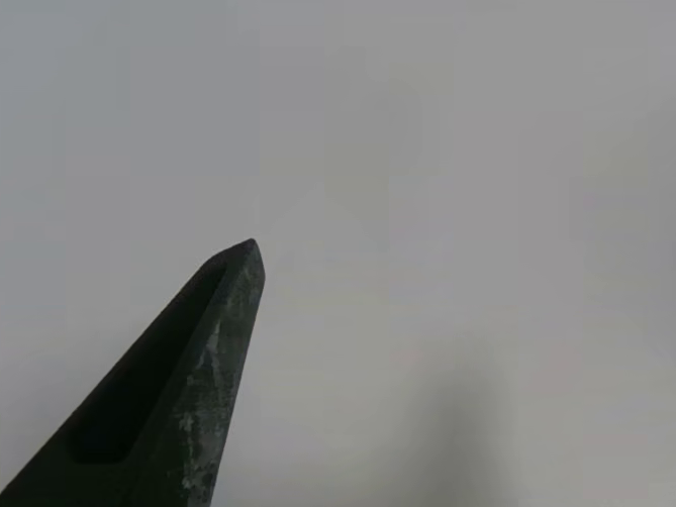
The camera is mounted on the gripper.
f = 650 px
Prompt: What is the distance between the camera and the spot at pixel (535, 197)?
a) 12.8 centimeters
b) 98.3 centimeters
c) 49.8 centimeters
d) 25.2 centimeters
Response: d

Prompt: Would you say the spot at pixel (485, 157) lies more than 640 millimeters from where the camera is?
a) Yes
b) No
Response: b

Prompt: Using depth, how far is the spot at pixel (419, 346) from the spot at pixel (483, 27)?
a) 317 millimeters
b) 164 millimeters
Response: b

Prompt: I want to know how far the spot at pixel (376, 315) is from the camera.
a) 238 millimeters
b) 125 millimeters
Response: a

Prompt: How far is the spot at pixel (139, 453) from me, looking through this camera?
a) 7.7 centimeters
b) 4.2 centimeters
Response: a

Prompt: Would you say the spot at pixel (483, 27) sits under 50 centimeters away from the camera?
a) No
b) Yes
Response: b

